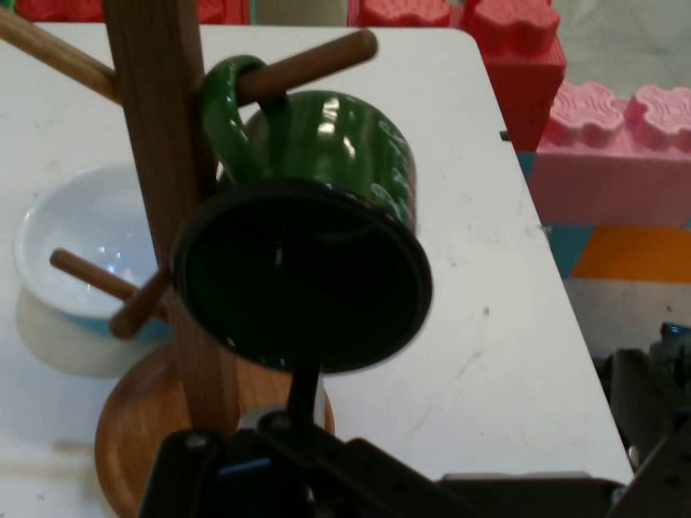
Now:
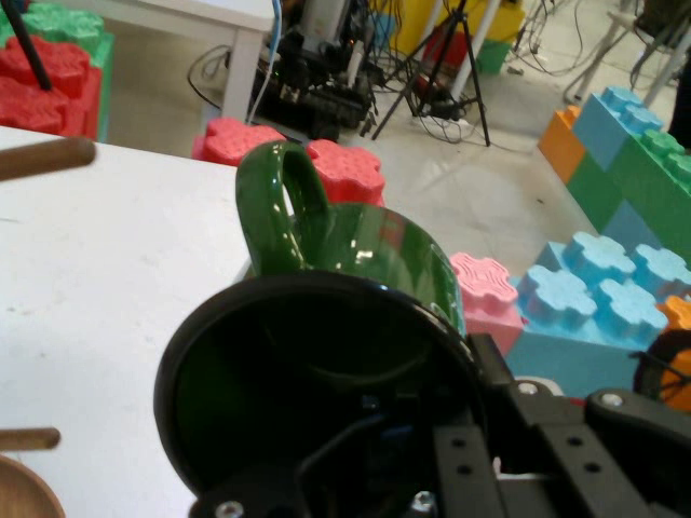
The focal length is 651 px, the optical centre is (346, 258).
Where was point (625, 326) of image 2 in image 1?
out of view
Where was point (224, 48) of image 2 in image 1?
out of view
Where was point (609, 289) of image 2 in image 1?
out of view
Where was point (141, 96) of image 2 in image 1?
out of view
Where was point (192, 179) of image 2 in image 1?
hidden
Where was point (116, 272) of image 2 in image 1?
hidden
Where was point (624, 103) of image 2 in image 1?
out of view
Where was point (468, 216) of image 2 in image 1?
[641, 40]
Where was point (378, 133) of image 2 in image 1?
out of view
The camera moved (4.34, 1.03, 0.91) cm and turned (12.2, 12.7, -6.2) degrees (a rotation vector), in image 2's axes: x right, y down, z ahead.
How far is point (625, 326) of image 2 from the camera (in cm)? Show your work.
In image 1: out of view, so can't triangulate
Depth by eye ≈ 120.8 cm
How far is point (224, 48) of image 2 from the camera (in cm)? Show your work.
In image 1: out of view, so can't triangulate
Depth by eye ≈ 254.1 cm
